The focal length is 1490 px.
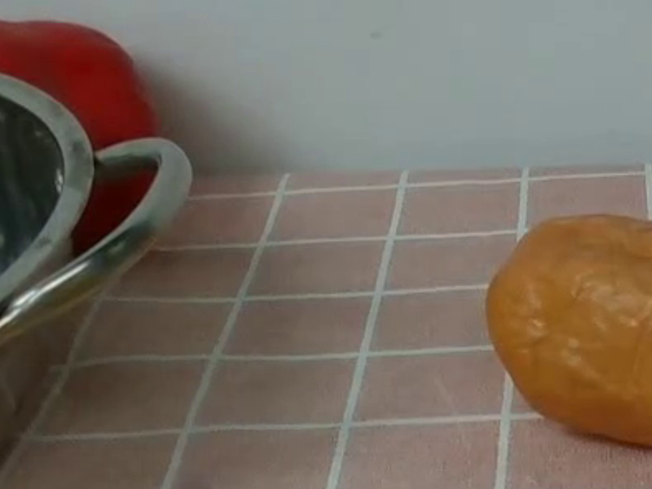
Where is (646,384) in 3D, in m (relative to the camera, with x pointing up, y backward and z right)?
(-0.037, -0.389, 0.084)

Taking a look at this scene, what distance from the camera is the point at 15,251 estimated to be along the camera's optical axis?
19.72 inches

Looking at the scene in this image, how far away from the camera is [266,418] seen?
0.47 meters

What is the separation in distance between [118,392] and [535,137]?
20.0cm

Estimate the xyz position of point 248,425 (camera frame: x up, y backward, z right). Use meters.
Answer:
(-0.055, -0.465, -0.024)

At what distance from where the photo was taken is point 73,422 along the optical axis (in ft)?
1.59

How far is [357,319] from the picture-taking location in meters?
0.51

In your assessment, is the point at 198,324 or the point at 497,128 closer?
the point at 198,324

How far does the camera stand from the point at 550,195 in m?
0.57

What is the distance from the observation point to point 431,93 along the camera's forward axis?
59.4 cm

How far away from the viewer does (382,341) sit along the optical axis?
19.57 inches

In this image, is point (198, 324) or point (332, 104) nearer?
point (198, 324)

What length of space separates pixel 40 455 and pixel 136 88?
173mm

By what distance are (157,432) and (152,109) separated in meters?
0.17

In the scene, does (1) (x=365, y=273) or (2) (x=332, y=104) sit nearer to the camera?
(1) (x=365, y=273)

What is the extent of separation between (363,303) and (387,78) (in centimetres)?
11.2

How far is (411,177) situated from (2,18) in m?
0.17

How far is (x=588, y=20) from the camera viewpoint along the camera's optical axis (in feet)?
1.85

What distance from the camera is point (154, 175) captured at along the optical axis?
0.48 meters

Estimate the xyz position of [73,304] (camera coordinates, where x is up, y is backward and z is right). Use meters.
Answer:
(-0.016, -0.405, -0.065)

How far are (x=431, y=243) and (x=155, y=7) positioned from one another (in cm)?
14.3
